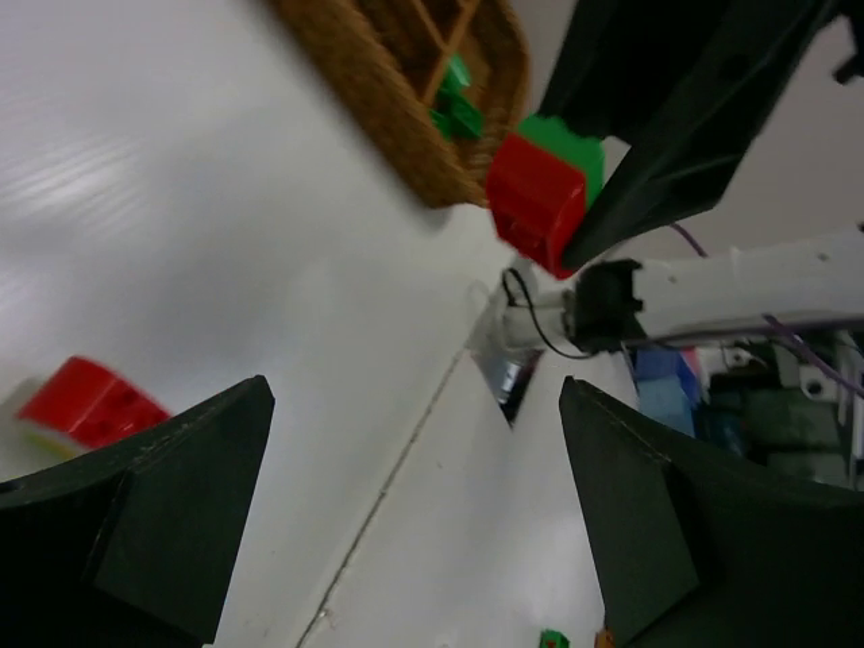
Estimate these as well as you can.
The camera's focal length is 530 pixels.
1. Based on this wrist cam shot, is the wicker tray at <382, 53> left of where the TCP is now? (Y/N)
Y
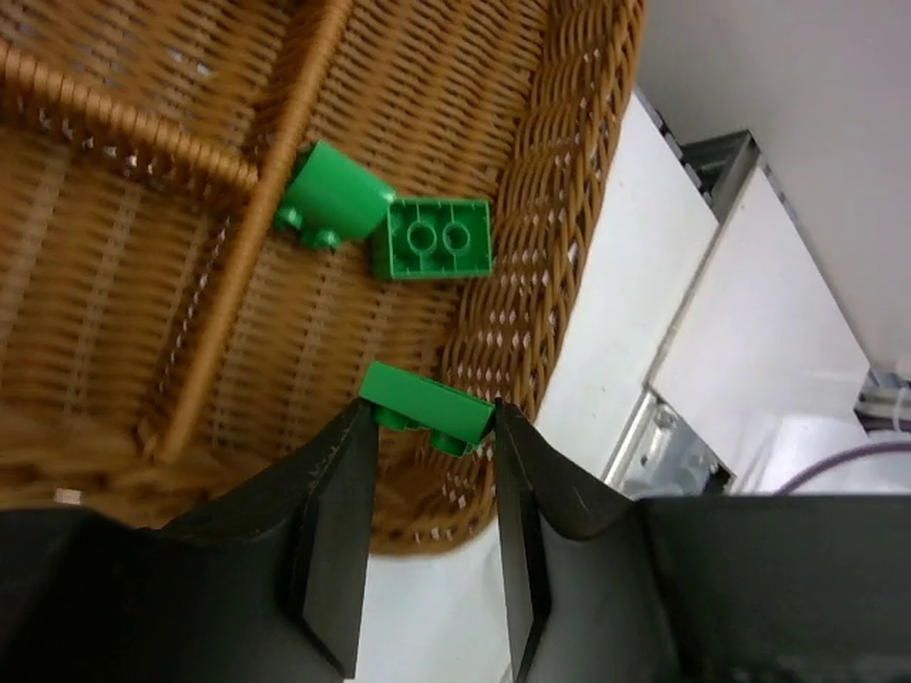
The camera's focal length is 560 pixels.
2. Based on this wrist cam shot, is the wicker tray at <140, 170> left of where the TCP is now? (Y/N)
Y
